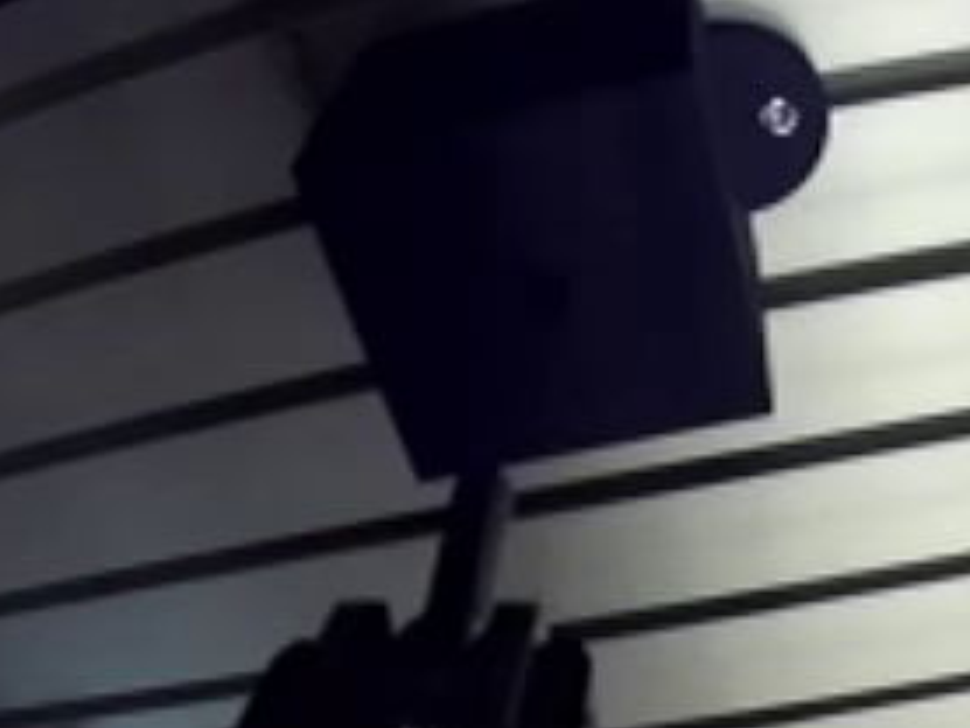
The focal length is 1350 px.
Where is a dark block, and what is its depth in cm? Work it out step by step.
Pixel: (534, 229)
Endpoints: (337, 273), (727, 187)
Span in pixels = √((727 − 337)² + (273 − 187)²) = 399 px
Actual span ≈ 7.4 cm
Depth = focal length × actual span ÷ span in pixels = 1350 × 7.4 ÷ 399 = 25.0 cm
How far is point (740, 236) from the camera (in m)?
0.25
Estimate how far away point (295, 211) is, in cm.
31.4
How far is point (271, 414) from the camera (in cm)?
34.7
